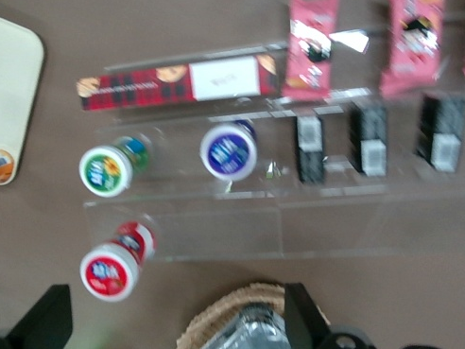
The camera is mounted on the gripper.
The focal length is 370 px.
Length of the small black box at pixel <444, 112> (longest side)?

0.074 m

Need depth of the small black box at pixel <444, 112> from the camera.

0.350 m

